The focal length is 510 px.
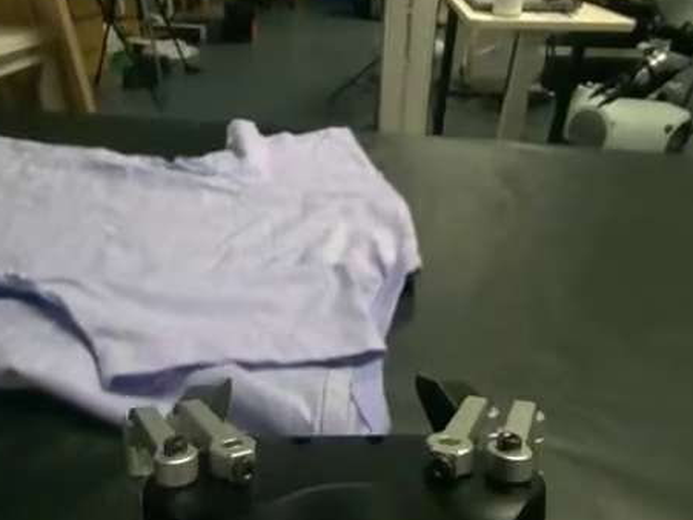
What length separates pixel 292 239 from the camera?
36.2 centimetres

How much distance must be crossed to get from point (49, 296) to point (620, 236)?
15.82 inches

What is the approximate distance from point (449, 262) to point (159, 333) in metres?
0.204

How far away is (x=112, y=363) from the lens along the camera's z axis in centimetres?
24.1

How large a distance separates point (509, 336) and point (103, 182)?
1.154 feet

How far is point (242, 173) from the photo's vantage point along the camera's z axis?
1.475ft

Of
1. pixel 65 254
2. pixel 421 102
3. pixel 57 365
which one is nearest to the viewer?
pixel 57 365

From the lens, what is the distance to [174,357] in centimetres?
26.1

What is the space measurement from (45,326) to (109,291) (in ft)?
0.139

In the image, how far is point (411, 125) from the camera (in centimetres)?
129.7

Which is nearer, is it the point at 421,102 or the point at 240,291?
the point at 240,291

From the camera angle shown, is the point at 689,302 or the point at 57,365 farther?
the point at 689,302

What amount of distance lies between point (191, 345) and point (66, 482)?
0.272 ft

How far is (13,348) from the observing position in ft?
0.815

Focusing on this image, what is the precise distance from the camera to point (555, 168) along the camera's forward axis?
1.665ft

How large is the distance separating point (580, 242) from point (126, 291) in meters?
0.324

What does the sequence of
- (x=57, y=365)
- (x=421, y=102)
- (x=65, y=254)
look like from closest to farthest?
1. (x=57, y=365)
2. (x=65, y=254)
3. (x=421, y=102)

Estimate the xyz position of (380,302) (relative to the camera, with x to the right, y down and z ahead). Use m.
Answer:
(0.020, 0.026, 0.309)

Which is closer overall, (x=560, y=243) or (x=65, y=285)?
(x=65, y=285)

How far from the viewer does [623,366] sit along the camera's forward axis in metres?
0.286

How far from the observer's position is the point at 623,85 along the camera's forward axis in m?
1.951

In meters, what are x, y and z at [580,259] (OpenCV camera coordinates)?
(0.165, 0.000, 0.376)

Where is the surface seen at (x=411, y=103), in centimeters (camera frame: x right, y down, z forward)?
(15.6, -38.5, 127.5)
